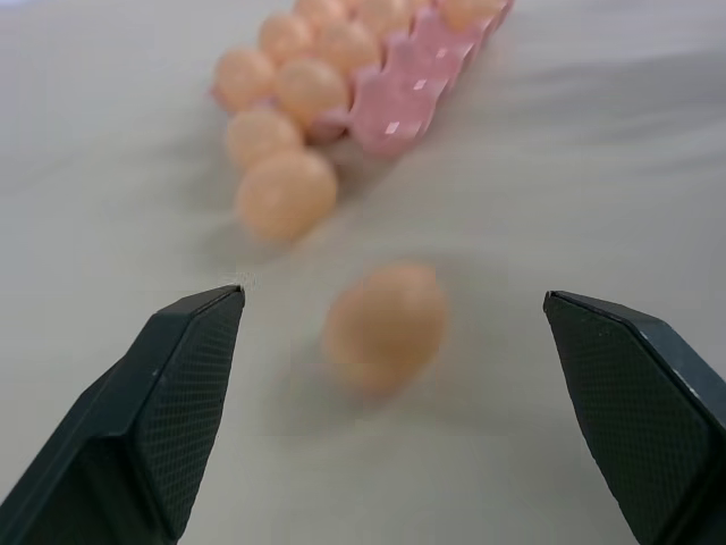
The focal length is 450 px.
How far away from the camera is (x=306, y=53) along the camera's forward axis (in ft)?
0.876

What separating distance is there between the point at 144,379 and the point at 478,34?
28.7 centimetres

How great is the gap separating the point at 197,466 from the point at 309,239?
15.6cm

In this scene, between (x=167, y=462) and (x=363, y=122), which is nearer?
(x=167, y=462)

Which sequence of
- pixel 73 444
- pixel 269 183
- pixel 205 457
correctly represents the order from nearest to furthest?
pixel 73 444, pixel 205 457, pixel 269 183

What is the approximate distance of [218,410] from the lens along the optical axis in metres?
0.085

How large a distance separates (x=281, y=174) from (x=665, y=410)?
6.50 inches

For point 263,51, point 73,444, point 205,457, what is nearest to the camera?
point 73,444

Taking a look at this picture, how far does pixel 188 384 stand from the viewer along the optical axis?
0.071m

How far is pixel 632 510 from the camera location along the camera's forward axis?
0.230 feet

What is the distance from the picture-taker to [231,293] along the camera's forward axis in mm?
97

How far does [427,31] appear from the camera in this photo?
273 millimetres

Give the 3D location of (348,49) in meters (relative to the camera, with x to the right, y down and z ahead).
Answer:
(-0.008, -0.130, 0.257)

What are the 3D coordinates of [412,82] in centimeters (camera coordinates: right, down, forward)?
(2.8, -10.8, 25.1)

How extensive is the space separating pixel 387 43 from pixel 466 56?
0.163 ft

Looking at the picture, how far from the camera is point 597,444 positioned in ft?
0.264

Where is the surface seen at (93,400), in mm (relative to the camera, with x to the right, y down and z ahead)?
(-37, 17, 61)

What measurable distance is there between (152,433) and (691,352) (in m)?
0.080

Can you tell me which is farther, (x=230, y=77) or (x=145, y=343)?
(x=230, y=77)

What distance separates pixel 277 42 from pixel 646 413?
0.883 feet

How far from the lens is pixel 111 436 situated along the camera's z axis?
0.056 meters

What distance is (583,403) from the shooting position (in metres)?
0.086
